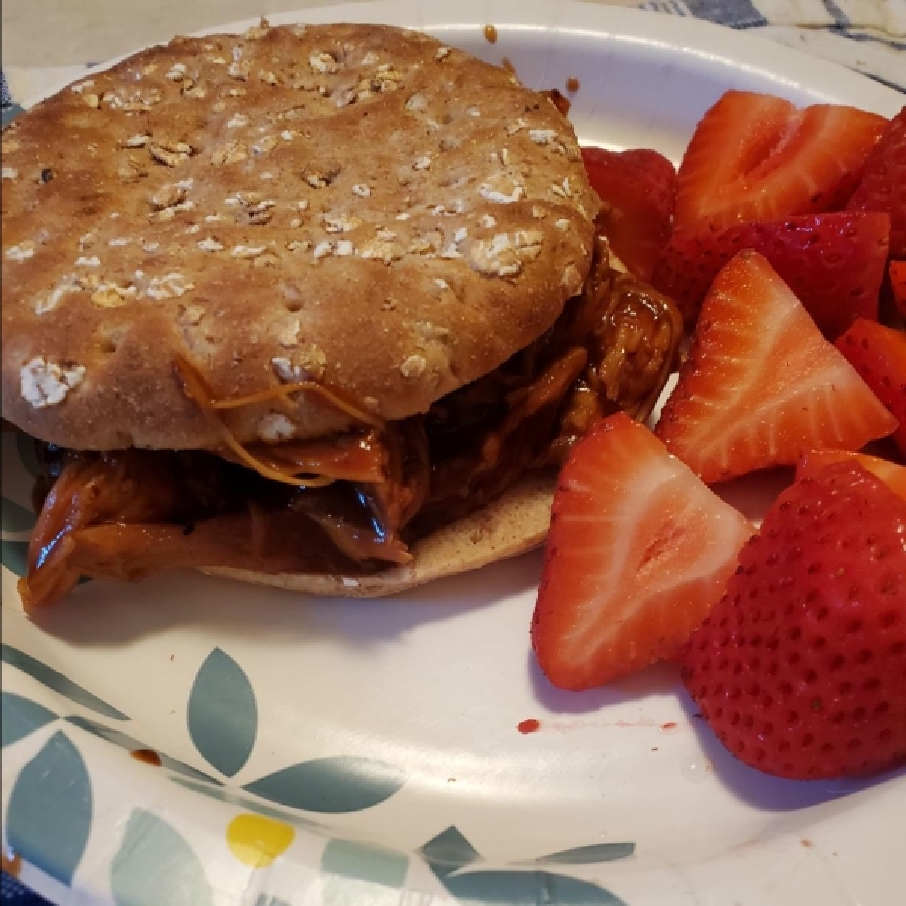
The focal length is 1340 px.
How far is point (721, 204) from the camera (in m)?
0.264
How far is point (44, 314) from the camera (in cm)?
20.3
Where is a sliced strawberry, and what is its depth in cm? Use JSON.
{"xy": [628, 557], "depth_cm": 22.0}
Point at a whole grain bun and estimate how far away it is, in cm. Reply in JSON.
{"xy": [438, 548], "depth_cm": 23.1}
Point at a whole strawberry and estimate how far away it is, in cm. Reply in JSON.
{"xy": [811, 634], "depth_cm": 19.3}
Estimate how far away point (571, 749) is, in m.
0.221
